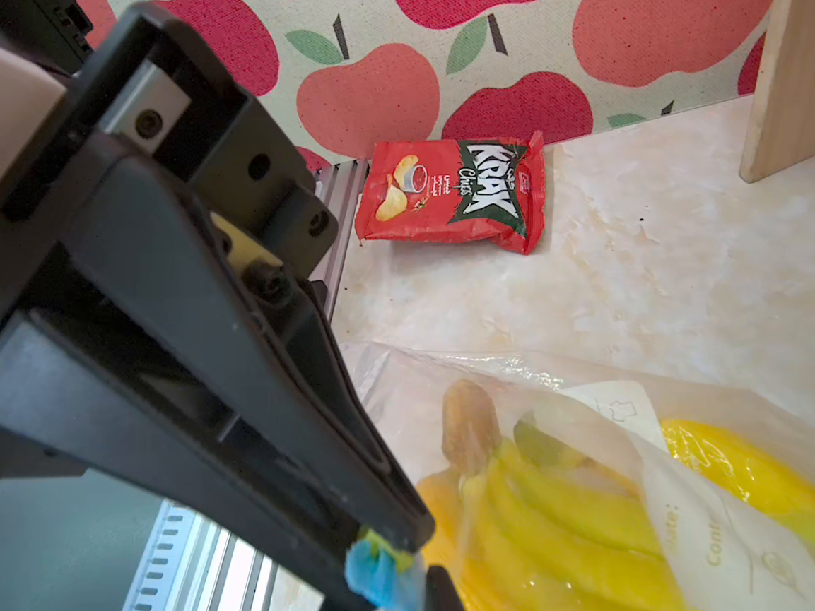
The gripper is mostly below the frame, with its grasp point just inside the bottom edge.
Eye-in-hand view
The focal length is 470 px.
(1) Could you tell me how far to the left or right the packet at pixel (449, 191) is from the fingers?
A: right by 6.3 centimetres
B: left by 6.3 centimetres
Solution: A
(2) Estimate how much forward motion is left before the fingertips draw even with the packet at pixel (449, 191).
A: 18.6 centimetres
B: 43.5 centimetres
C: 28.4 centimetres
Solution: B
